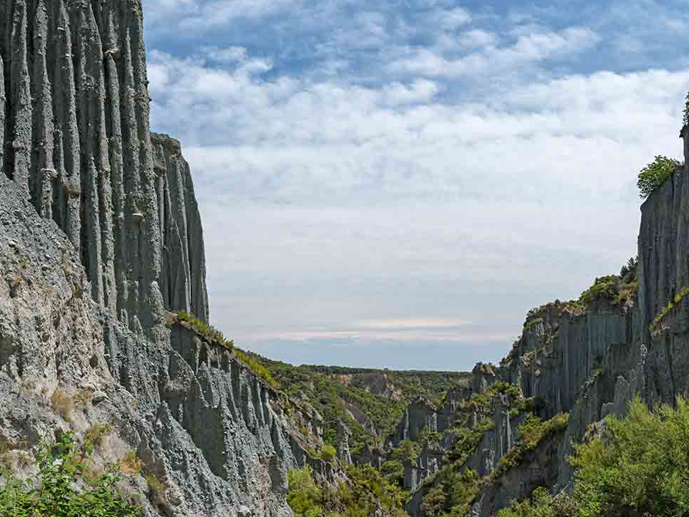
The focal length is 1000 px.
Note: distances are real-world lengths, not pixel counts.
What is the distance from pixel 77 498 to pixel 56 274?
34.1 ft

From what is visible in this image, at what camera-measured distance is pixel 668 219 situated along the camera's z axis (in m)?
59.7

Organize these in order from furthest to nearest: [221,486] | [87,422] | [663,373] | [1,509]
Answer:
[663,373]
[221,486]
[87,422]
[1,509]

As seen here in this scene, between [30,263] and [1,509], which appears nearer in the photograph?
[1,509]

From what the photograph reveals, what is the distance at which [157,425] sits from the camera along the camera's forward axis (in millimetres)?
27810

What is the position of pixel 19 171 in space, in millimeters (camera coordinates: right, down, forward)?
(-9792, -2646, 30665)

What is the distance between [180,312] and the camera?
49.2 metres

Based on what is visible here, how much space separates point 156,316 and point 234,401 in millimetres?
20260

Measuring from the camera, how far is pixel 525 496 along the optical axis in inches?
2907

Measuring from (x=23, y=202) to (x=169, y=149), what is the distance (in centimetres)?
3085

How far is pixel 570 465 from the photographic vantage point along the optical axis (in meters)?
60.3

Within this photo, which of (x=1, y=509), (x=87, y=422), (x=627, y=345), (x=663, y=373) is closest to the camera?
(x=1, y=509)

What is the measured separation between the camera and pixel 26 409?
19.5 meters

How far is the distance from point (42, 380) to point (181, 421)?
14.0 m

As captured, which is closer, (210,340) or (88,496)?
(88,496)

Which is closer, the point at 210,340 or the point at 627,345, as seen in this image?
the point at 210,340

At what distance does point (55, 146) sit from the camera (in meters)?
32.0

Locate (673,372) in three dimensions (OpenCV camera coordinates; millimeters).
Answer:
(15622, 5414, 46716)

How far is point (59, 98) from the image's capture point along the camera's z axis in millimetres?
32621

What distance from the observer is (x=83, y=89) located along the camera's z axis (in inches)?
1321

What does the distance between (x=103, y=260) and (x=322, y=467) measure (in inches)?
1813

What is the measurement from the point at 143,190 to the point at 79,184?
272cm

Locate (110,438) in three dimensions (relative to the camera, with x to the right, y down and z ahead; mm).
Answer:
(-5337, 4107, 23244)
